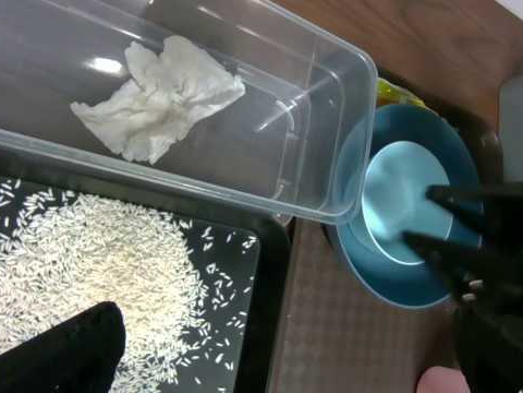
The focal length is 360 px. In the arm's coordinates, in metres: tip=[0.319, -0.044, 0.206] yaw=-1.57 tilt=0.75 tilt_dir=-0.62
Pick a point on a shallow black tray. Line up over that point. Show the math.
Shallow black tray: pixel (41, 173)
Going straight down, the gripper lands at: (160, 269)
Offset right in the image ≈ -0.084 m
Offset up in the image ≈ 0.068 m
Image right, in the arm's axes = (cos(yaw), sin(yaw)) = (cos(-1.57), sin(-1.57)) = (0.001, -1.000)
Image up, in the arm's axes = (-sin(yaw), cos(yaw)) = (1.000, 0.001)
Move = offset right × image right + offset up × image up = -0.084 × (0.001, -1.000) + 0.068 × (1.000, 0.001) = (0.068, 0.084) m
Goal = tip + move = (0.319, -0.044) + (0.068, 0.084) = (0.387, 0.040) m
Distance to move = √(0.068² + 0.084²) = 0.108 m
Lined up to begin with (within 0.02 m)? 0.108 ≥ 0.02, so no
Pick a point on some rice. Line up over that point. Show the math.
Rice: pixel (93, 251)
Going straight down, the gripper lands at: (160, 269)
Offset right in the image ≈ -0.048 m
Offset up in the image ≈ 0.014 m
Image right, in the arm's axes = (cos(yaw), sin(yaw)) = (cos(-1.57), sin(-1.57)) = (0.001, -1.000)
Image up, in the arm's axes = (-sin(yaw), cos(yaw)) = (1.000, 0.001)
Move = offset right × image right + offset up × image up = -0.048 × (0.001, -1.000) + 0.014 × (1.000, 0.001) = (0.014, 0.048) m
Goal = tip + move = (0.319, -0.044) + (0.014, 0.048) = (0.333, 0.004) m
Distance to move = √(0.014² + 0.048²) = 0.050 m
Lined up to begin with (within 0.02 m)? 0.050 ≥ 0.02, so no
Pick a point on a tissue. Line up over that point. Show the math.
Tissue: pixel (182, 87)
Going straight down, the gripper lands at: (160, 269)
Offset right in the image ≈ 0.004 m
Offset up in the image ≈ 0.139 m
Image right, in the arm's axes = (cos(yaw), sin(yaw)) = (cos(-1.57), sin(-1.57)) = (0.001, -1.000)
Image up, in the arm's axes = (-sin(yaw), cos(yaw)) = (1.000, 0.001)
Move = offset right × image right + offset up × image up = 0.004 × (0.001, -1.000) + 0.139 × (1.000, 0.001) = (0.139, -0.004) m
Goal = tip + move = (0.319, -0.044) + (0.139, -0.004) = (0.458, -0.048) m
Distance to move = √(0.139² + (-0.004)²) = 0.139 m
Lined up to begin with (within 0.02 m)? 0.139 ≥ 0.02, so no
